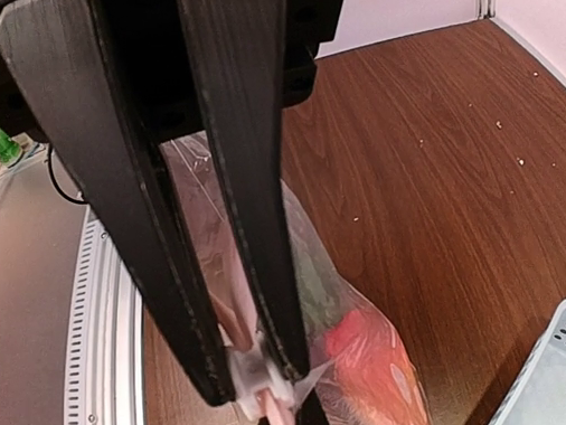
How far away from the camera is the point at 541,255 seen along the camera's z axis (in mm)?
353

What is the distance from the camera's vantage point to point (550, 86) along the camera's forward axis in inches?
19.04

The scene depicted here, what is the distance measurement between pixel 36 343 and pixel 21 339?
0.131 feet

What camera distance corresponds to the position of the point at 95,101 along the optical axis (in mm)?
51

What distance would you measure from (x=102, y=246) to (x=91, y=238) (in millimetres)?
35

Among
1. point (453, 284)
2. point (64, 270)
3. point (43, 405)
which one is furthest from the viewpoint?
point (64, 270)

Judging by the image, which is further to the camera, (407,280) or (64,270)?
(64,270)

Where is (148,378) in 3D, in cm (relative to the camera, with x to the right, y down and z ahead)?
(-15.7, 19.4, 39.5)

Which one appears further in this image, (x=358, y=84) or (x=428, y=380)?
(x=358, y=84)

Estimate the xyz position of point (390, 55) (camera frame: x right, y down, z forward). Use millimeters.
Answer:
(192, -279, 618)

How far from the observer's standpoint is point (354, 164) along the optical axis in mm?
496

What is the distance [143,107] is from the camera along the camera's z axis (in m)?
0.094

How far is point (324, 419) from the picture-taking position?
0.072 m

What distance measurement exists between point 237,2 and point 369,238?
393 mm

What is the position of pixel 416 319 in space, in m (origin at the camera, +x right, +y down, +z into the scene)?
(0.135, 0.110, 0.361)

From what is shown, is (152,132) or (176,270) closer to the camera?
(176,270)

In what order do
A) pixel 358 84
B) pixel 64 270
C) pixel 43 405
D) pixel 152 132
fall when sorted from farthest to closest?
1. pixel 358 84
2. pixel 64 270
3. pixel 43 405
4. pixel 152 132

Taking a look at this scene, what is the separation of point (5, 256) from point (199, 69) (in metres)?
0.752

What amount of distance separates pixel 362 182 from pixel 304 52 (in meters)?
0.385

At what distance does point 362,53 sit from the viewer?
641mm

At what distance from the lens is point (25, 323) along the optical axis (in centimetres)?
48.6

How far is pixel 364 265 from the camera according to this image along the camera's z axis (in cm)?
41.1

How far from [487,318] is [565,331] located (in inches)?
3.38
